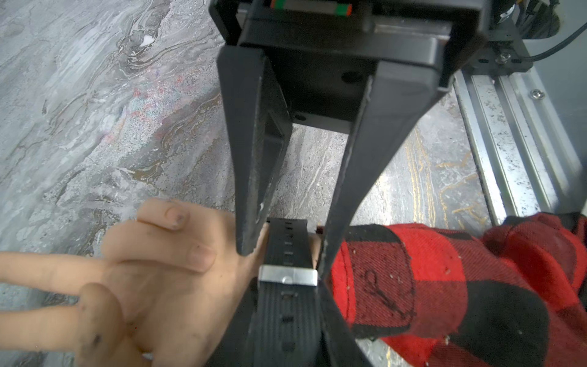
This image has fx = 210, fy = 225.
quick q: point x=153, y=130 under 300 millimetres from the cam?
yes
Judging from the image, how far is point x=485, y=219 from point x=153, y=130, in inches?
13.2 inches
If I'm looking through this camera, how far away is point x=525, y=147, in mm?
199 millimetres
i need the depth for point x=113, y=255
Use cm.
10.6 centimetres
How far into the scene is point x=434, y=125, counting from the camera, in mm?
214 millimetres
